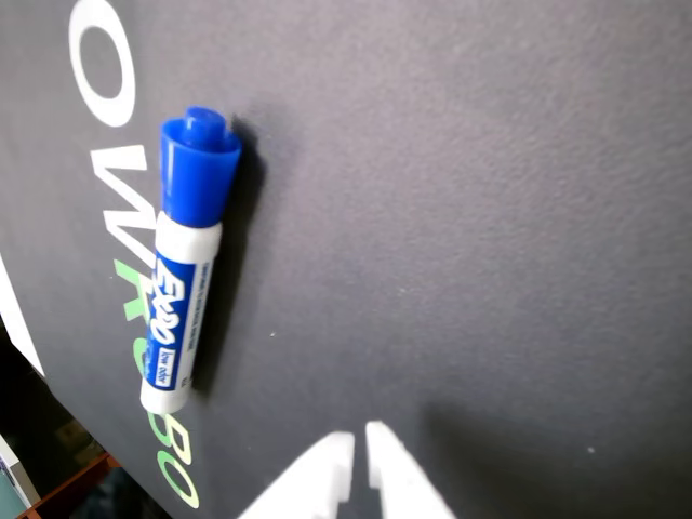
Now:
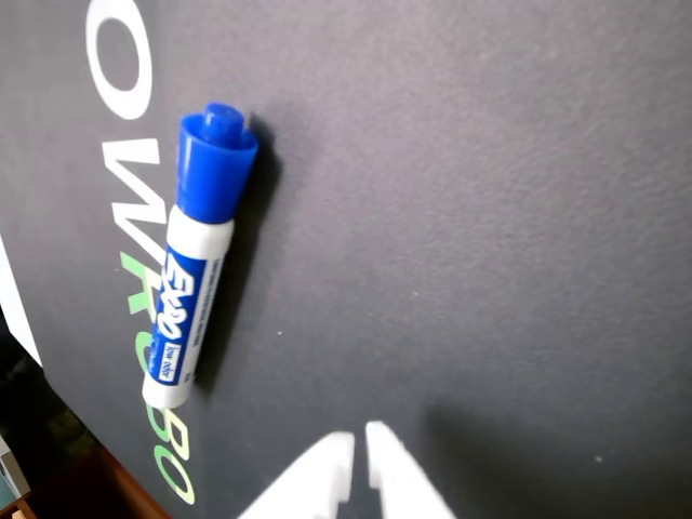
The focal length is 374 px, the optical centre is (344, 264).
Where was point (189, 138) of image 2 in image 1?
[171, 144]
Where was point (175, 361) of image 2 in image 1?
[171, 366]
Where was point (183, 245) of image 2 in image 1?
[171, 251]
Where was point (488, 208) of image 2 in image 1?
[468, 201]
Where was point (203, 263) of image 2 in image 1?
[192, 267]
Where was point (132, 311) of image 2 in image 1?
[128, 318]
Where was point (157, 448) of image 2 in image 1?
[160, 453]
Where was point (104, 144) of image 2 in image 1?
[92, 152]
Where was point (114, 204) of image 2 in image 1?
[105, 212]
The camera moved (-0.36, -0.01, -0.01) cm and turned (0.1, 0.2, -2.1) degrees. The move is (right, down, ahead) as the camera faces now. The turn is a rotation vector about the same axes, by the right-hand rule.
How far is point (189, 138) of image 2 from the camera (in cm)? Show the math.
Match in image 1: (171, 144)
Lens distortion: small
Corrected for the turn = (171, 144) rotated by (-0.1, -0.2, 2.1) degrees = (174, 138)
Parallax in x = 174 - 189 = -15 px
Pixels from centre = 174 - 344 = -170 px
Depth = (focal length · move right - pixels from centre · move ahead) / parallax = (374 · (-0.36) - (-170) · (-0.01)) / (-15) = (-134.64 - 1.7) / (-15) = -136.34 / (-15) = 9.1 cm
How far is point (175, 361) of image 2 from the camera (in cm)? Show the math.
Match in image 1: (171, 366)
Lens distortion: small
Corrected for the turn = (171, 366) rotated by (-0.1, -0.2, 2.1) degrees = (166, 360)
Parallax in x = 166 - 175 = -9 px, too small to triangulate
Depth ≈ 13.4 cm
